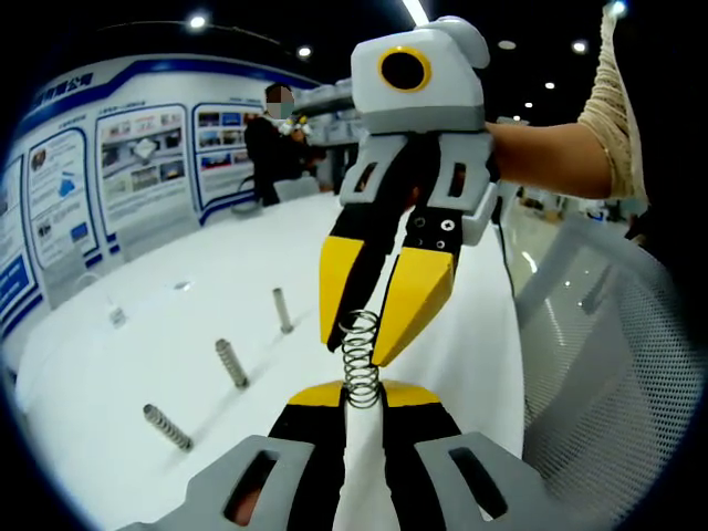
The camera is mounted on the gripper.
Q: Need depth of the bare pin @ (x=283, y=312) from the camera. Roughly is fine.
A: From where the picture was taken, the bare pin @ (x=283, y=312) is about 26 cm away.
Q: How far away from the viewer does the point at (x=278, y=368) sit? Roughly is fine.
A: The picture puts the point at (x=278, y=368) at a depth of 22 cm.
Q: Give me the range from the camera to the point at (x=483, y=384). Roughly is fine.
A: The camera's distance to the point at (x=483, y=384) comes out to 18 cm.
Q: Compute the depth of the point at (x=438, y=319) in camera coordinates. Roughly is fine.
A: The distance from the camera to the point at (x=438, y=319) is 28 cm.
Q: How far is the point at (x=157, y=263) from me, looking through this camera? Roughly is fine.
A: From the viewpoint of this photo, the point at (x=157, y=263) is 56 cm away.
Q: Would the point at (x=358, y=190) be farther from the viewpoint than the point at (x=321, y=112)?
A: no
